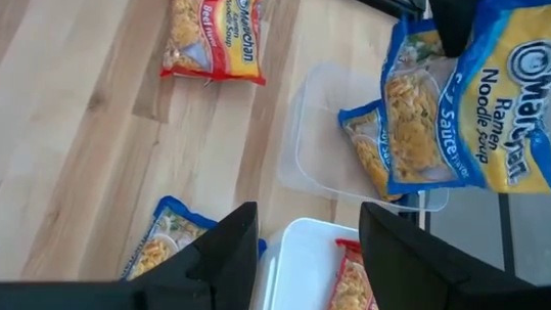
What's the distance from my viewpoint to the table at (x=81, y=148)? (Unit: cm) Answer: about 34.1 centimeters
depth of the spot at (x=159, y=109)
(Unit: cm) Answer: about 38.1 centimeters
What's the z-distance of the spot at (x=289, y=206) from the camera? (Unit: cm) Answer: about 40.4 centimeters
Need the farther of the spot at (x=501, y=239) and the red packet at (x=351, y=297) from the camera. Answer: the spot at (x=501, y=239)
Distance from the red packet at (x=351, y=297) to the table at (x=81, y=148)? (Unit: cm) Answer: about 32.4 centimeters
Estimate how far from the lens the white bin at (x=295, y=280) is. (Unit: cm) Answer: about 37.5 centimeters
Report the depth value at the spot at (x=232, y=305). (Unit: cm) Answer: about 7.2 centimeters
Give me the range from the camera to the spot at (x=28, y=143). (Unit: cm) Answer: about 32.5 centimeters
